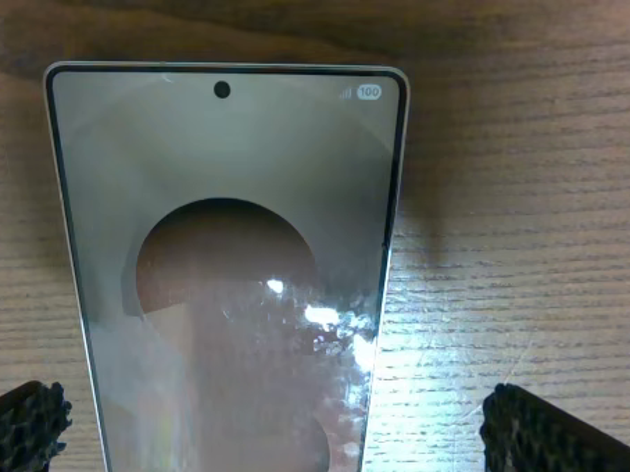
how much distance between gripper fingers and the phone at (229, 161)
[a] 34 millimetres
[b] 55 millimetres
Answer:
b
